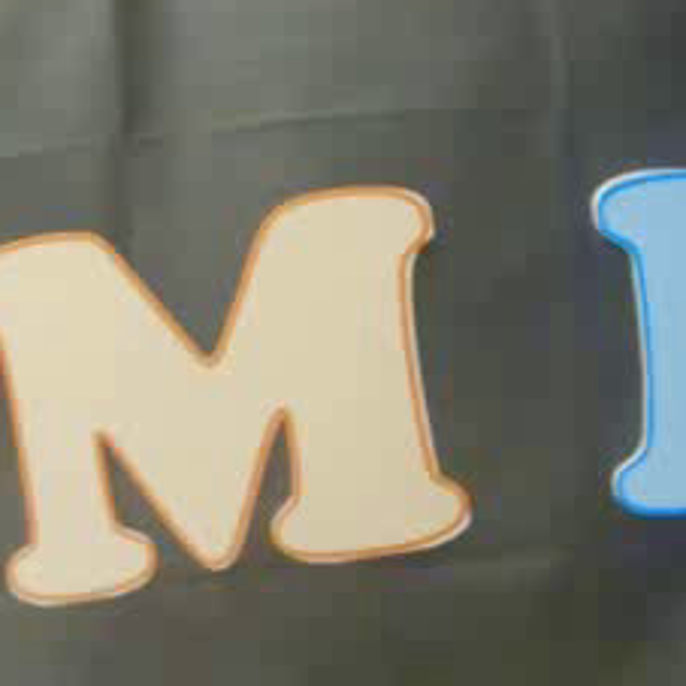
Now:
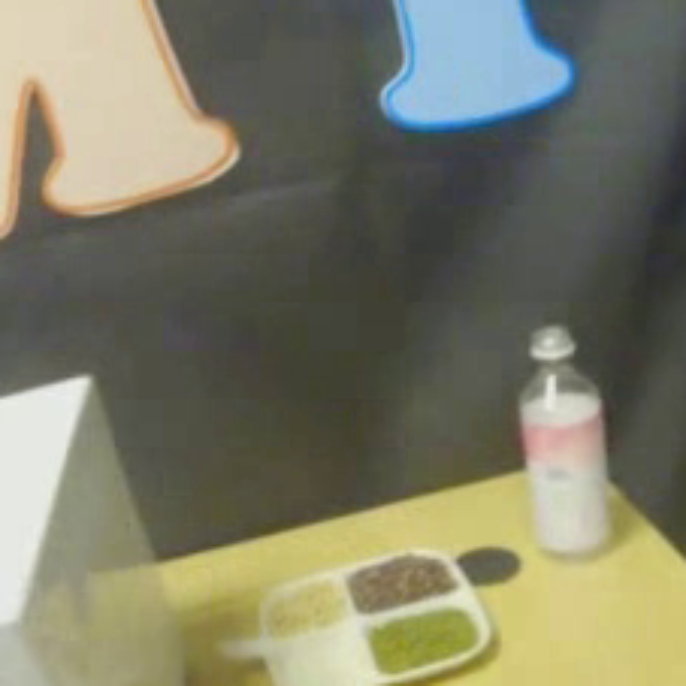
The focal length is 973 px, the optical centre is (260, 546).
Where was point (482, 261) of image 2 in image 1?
[675, 644]
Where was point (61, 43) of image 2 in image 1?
[319, 377]
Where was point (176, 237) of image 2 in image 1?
[388, 586]
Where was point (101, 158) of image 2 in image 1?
[335, 507]
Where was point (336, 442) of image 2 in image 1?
out of view
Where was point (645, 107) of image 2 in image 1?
out of view
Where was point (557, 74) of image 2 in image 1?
out of view
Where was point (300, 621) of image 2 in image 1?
out of view
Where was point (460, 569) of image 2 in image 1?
out of view
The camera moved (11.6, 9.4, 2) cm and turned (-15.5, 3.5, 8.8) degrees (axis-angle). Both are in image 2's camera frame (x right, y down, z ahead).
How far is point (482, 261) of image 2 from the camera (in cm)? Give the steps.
Match in image 1: (675, 644)
Lens distortion: too large to triangulate
Depth ≈ 76.6 cm
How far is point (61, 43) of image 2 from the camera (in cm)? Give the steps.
Match in image 1: (319, 377)
Lens distortion: too large to triangulate
Depth ≈ 64.2 cm
